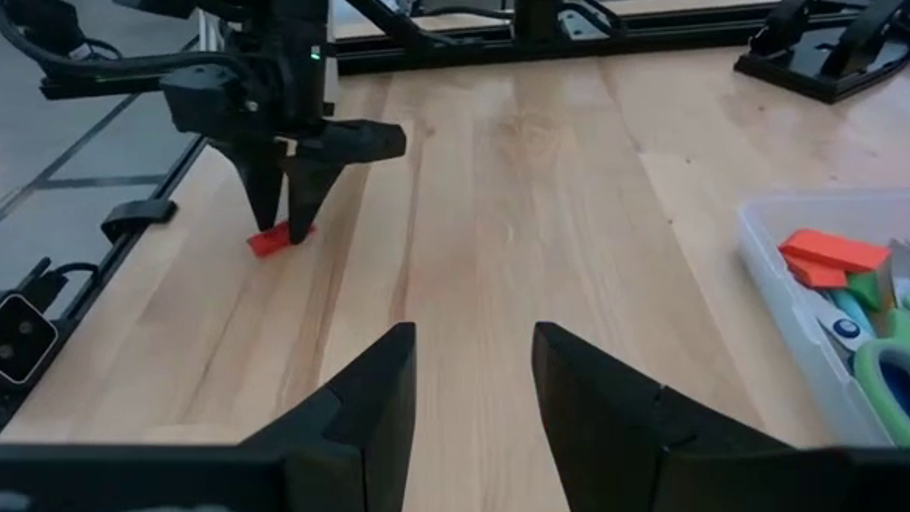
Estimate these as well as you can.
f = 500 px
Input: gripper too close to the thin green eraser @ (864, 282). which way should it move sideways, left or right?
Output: Left.
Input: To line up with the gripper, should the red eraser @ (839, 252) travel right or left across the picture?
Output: Left.
